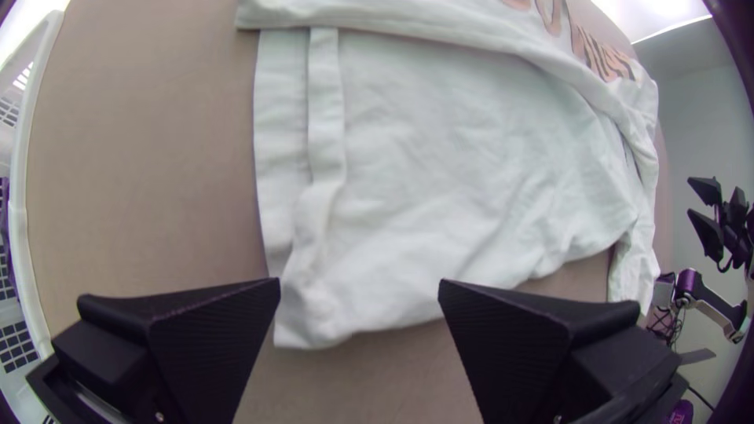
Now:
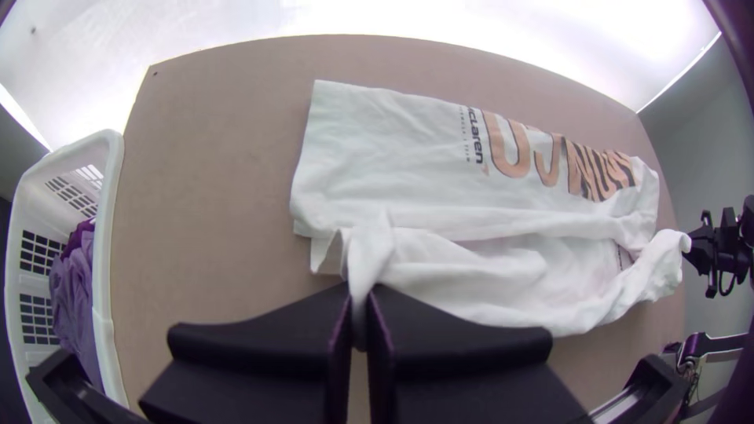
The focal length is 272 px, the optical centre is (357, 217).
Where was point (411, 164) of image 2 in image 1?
out of view
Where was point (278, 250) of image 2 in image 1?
[215, 53]
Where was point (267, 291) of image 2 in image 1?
[194, 104]
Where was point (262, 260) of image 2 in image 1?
[193, 68]
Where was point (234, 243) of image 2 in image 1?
[161, 58]
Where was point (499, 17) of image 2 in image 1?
out of view
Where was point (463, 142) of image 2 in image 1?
out of view
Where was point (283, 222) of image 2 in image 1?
[226, 24]
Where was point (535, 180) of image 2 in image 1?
[537, 20]
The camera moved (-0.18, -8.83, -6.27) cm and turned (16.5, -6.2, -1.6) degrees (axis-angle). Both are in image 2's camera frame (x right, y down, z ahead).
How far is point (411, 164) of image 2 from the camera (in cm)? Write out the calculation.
Match in image 1: out of view, so can't triangulate
Depth by eye ≈ 24.5 cm
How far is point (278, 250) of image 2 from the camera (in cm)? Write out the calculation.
Match in image 1: (215, 53)
Lens distortion: too large to triangulate
Depth by eye ≈ 21.9 cm
